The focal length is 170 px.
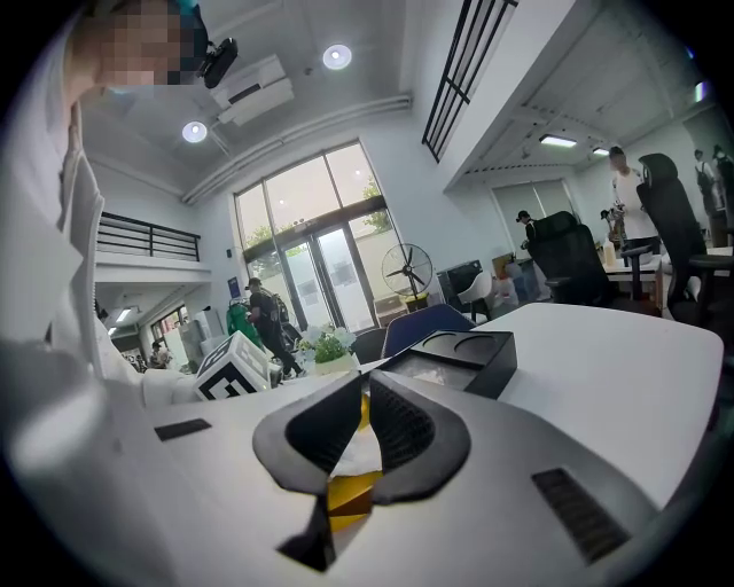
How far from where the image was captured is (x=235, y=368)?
0.137 metres

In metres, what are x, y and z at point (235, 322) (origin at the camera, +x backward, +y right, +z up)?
(-2.461, -2.217, -0.592)

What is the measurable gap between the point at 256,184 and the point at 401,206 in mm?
3702

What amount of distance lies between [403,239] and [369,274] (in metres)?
0.955

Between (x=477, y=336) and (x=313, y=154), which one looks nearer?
(x=477, y=336)

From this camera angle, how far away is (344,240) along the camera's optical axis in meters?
3.494

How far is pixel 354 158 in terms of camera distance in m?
3.502

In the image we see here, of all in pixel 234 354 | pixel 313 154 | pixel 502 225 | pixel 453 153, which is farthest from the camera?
pixel 313 154

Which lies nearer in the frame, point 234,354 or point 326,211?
point 234,354

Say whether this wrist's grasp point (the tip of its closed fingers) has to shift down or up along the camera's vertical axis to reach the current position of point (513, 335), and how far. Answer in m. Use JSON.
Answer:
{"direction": "down", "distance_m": 0.036}

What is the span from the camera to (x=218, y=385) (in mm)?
129

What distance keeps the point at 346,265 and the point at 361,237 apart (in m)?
0.644

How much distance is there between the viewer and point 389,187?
321.1cm

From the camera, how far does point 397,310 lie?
9.220 ft

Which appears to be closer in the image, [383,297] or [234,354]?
[234,354]

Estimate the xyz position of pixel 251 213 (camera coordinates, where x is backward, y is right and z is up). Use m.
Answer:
(-3.623, -2.874, 1.817)

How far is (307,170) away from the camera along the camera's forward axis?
3.553 m

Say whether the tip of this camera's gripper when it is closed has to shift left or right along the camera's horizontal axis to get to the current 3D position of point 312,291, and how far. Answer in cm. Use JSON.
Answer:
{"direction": "left", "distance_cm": 116.5}

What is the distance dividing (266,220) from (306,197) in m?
1.097

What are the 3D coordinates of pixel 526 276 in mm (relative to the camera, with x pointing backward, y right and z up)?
(-2589, 2982, 197)

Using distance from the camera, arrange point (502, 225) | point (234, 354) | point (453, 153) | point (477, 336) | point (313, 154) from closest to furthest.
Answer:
point (234, 354), point (477, 336), point (453, 153), point (502, 225), point (313, 154)

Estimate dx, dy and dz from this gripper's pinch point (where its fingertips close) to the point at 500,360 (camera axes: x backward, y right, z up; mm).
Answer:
(-125, 224, -67)

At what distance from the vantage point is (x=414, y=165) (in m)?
3.166

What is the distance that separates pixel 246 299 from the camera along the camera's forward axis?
10.513 feet

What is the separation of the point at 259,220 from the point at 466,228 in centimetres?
460.7

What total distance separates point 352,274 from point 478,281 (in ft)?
8.013

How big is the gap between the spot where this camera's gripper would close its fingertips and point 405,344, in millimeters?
617
